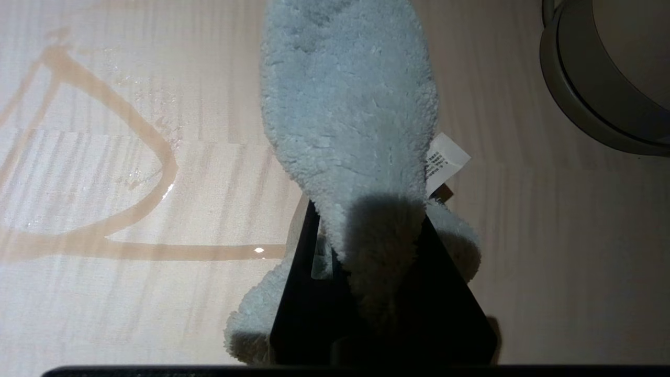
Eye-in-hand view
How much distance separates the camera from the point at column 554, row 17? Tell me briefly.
Looks like 24.8cm.

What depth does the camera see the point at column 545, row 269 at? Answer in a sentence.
The depth is 22.5cm.

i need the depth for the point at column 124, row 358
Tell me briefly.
Maybe 20.1cm.

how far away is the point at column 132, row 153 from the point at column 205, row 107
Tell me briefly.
roughly 5.8cm

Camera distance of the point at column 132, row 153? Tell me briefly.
22.9cm from the camera.

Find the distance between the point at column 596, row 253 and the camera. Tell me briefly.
Estimated at 22.8cm.

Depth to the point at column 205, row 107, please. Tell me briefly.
23.9cm or so.

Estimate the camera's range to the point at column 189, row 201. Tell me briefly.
Looks like 22.4cm.

